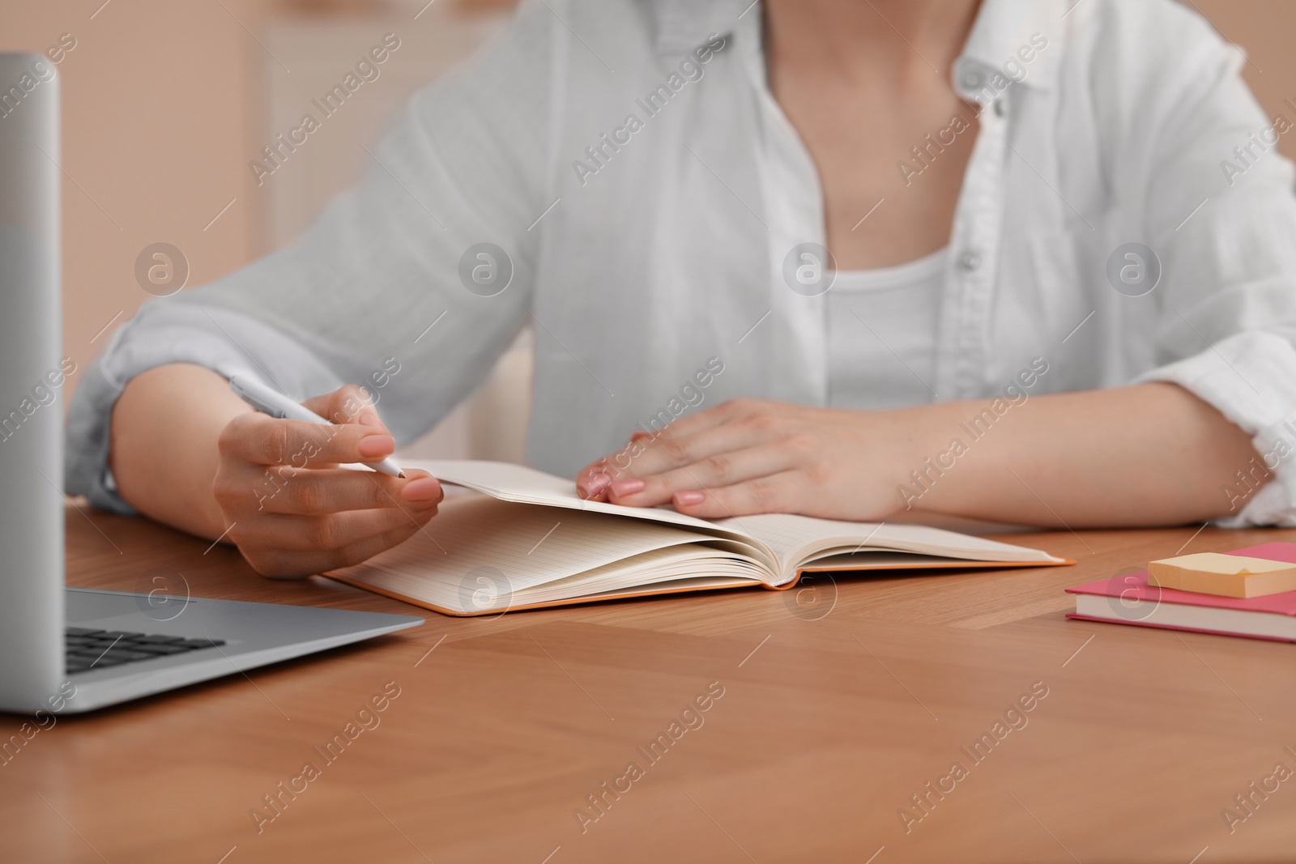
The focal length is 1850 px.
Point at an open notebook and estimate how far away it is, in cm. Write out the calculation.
Pixel: (628, 548)
Opposite edges: (328, 574), (1064, 559)
Size in pixels = √((1064 − 328)² + (574 − 559)²) = 736 px
Actual size ≈ 28.4 cm
Depth = focal length × actual size ÷ size in pixels = 1850 × 28.4 ÷ 736 = 71.4 cm
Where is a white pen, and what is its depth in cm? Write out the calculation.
Pixel: (292, 412)
Opposite edges: (231, 378), (403, 474)
Size in pixels = √((403 − 231)² + (474 − 378)²) = 197 px
Actual size ≈ 7.9 cm
Depth = focal length × actual size ÷ size in pixels = 1850 × 7.9 ÷ 197 = 74.2 cm
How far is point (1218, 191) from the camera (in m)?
0.988
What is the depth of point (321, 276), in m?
1.049
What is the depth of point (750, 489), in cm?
77.8
